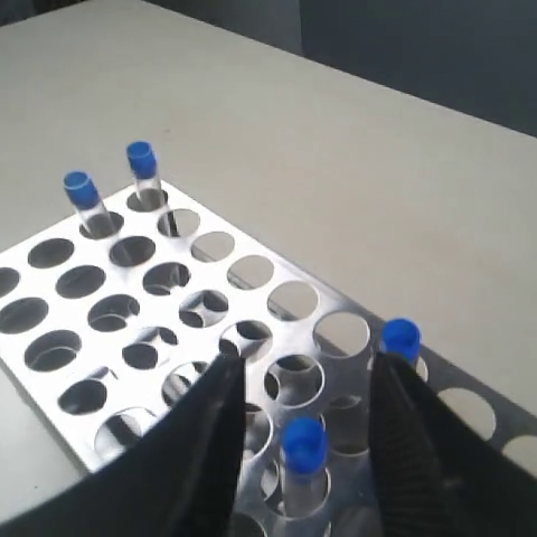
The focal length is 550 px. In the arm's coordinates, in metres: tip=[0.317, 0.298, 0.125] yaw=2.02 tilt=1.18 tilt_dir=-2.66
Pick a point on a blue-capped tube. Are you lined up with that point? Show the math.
Blue-capped tube: pixel (304, 442)
Where the gripper would land, going straight down: (314, 452)
Error right in the image: about -0.002 m
Error up in the image: about 0.002 m
Image right, in the arm's axes = (cos(yaw), sin(yaw)) = (cos(2.02), sin(2.02)) = (-0.434, 0.901)
Image up, in the arm's axes = (-sin(yaw), cos(yaw)) = (-0.901, -0.434)
Move = error right * image right + error up * image up = -0.002 * (-0.434, 0.901) + 0.002 * (-0.901, -0.434) = (-0.001, -0.003) m
New position = tip + move = (0.317, 0.298) + (-0.001, -0.003) = (0.316, 0.295) m
Length of the move = sqrt((-0.001)^2 + (-0.003)^2) = 0.003 m
Lined up (within 0.02 m)? 0.003 < 0.02, so yes
